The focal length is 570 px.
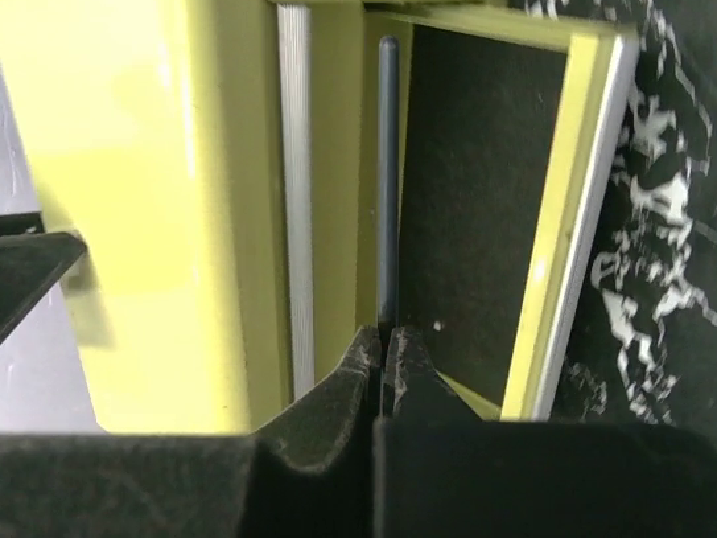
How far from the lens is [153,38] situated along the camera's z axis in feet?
0.667

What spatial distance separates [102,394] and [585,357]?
0.938 ft

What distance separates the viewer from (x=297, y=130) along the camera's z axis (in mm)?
239

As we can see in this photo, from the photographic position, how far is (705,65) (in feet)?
0.739

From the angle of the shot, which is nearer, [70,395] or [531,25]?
[531,25]

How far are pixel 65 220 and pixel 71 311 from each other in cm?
6.4

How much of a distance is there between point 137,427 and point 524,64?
0.290 meters

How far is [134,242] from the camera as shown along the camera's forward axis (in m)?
0.264

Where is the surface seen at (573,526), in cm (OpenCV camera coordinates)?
(1.1, 1.4, 2.9)

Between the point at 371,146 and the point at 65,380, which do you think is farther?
the point at 65,380

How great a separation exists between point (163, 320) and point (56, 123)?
0.098 meters

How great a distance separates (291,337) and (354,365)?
17.6 centimetres

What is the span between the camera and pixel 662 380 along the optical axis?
28.3 cm

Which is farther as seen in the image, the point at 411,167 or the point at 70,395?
the point at 70,395

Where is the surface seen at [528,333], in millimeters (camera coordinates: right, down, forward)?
(76, 29, 250)

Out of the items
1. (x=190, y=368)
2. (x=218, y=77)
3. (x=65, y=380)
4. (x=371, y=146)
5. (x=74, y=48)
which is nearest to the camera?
(x=218, y=77)

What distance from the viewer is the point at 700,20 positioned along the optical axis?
8.74 inches

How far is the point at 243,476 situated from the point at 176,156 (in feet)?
0.664

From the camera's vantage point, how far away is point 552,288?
23.6 cm

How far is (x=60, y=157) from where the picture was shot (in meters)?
0.275

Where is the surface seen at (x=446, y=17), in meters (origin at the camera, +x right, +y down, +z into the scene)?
(0.039, -0.109, 0.245)

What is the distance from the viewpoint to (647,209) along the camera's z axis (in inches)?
10.37

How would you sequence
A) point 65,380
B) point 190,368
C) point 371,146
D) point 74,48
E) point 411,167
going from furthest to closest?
point 65,380, point 411,167, point 371,146, point 190,368, point 74,48
